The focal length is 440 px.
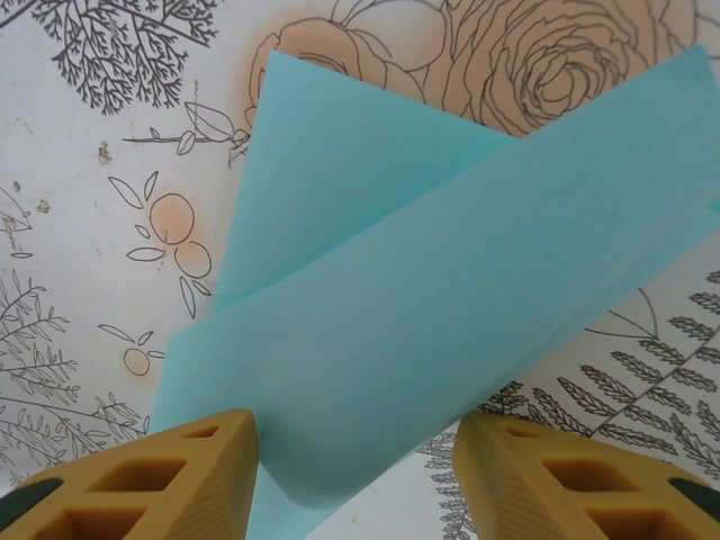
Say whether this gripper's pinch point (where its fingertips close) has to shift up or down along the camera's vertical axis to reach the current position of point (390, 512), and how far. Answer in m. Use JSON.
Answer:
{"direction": "down", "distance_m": 0.023}

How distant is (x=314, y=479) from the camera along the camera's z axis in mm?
96

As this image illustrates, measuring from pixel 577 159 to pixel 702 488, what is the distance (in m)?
0.050

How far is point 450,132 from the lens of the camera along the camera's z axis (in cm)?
7.5

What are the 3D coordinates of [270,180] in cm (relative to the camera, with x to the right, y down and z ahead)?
(-1.8, -1.7, 8.7)

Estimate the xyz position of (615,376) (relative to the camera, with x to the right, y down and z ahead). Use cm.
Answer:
(4.5, 1.9, 7.8)

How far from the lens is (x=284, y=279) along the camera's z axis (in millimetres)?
90

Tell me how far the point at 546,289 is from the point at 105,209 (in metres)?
0.098

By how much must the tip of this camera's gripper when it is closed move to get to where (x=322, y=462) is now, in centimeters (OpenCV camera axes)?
(-0.9, 0.7, 0.0)

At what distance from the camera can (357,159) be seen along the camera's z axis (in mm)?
81

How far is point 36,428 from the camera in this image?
0.138 metres

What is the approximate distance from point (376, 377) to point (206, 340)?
1.65 inches

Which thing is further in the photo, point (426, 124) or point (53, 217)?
point (53, 217)

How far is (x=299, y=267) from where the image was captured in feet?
0.296

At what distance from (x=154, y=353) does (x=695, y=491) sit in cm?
11.2

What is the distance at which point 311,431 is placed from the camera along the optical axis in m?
0.093

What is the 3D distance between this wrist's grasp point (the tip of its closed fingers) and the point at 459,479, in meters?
0.023

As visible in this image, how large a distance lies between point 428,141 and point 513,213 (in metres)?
0.019

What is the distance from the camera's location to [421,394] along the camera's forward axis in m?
0.084

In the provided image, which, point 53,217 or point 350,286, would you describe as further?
point 53,217

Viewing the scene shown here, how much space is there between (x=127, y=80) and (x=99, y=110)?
0.42 inches

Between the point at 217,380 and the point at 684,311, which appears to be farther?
the point at 217,380

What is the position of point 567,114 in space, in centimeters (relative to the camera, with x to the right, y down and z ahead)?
(3.2, -2.4, 6.9)

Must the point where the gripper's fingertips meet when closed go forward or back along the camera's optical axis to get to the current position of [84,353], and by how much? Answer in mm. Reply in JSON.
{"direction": "forward", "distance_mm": 27}

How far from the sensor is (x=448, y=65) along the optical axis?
7.3 cm
